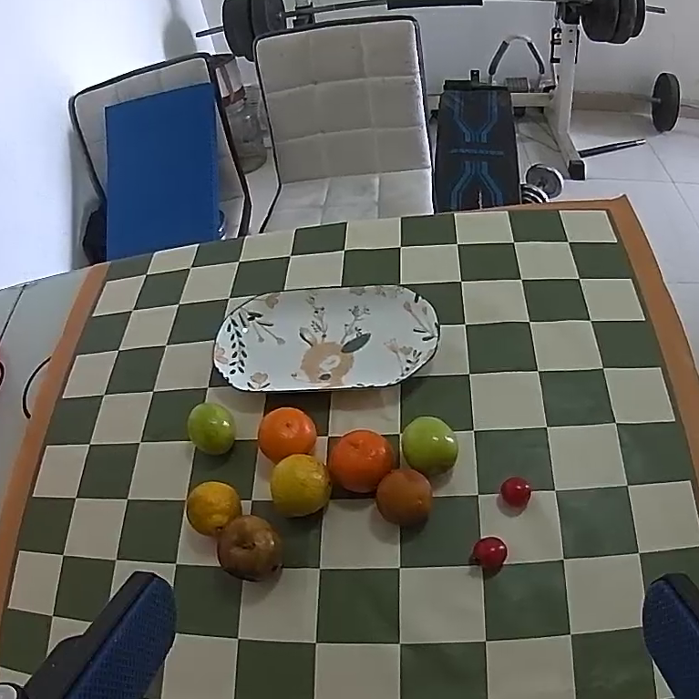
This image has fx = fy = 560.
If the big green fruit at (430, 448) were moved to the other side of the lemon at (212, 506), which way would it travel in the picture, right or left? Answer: Left
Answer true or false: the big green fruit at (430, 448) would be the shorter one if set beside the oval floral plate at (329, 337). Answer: True
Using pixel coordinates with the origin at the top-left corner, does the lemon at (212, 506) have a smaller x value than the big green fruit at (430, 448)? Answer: Yes
